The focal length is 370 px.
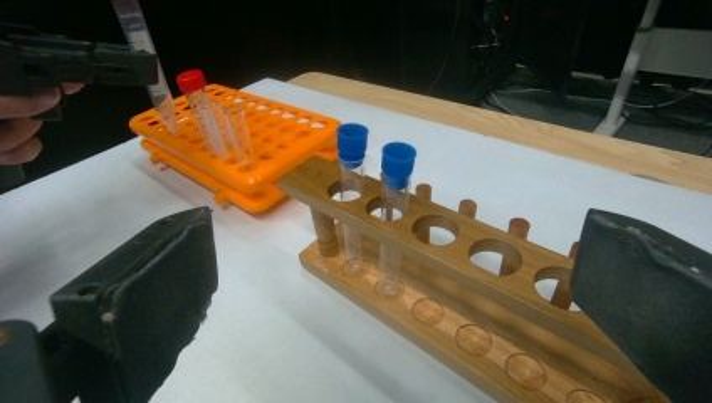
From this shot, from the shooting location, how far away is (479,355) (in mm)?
199

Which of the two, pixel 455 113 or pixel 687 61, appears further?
pixel 687 61

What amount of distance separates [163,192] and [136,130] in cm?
9.1

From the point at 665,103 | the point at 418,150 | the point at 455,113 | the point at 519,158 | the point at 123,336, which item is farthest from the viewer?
the point at 665,103

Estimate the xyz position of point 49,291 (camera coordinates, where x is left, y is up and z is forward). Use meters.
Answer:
(0.247, -0.073, 0.293)

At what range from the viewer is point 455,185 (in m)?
0.340

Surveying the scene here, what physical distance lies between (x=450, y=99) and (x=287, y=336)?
156.8 cm

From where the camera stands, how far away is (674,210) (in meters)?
0.285

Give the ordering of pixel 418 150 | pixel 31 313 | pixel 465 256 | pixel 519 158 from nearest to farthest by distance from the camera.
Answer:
pixel 465 256
pixel 31 313
pixel 519 158
pixel 418 150

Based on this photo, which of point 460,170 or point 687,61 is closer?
point 460,170

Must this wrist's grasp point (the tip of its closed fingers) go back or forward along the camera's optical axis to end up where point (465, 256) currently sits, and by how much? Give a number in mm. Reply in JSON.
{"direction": "forward", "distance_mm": 51}

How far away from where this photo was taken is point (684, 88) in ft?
5.366

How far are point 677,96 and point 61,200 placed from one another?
2164mm

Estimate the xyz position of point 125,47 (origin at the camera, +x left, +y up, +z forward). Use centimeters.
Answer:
(17.5, 11.7, 27.5)

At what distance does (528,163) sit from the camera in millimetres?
354

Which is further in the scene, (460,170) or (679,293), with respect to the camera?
(460,170)

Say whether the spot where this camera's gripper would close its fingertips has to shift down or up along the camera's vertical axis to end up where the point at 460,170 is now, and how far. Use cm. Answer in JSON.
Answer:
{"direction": "up", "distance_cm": 3.6}

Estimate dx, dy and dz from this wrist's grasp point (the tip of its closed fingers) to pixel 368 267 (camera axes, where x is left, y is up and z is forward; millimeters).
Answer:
(0, -40, 143)

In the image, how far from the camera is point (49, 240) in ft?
1.128

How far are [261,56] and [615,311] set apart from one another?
1.532 m

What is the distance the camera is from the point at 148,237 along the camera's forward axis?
7.1cm

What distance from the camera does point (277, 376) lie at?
0.715 feet

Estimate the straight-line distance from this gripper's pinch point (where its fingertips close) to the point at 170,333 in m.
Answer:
0.064

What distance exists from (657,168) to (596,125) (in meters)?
1.423

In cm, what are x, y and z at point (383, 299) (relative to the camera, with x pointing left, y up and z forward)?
(-1.8, -6.3, 23.4)

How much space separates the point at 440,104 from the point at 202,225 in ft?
1.597

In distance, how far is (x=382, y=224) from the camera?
18.6cm
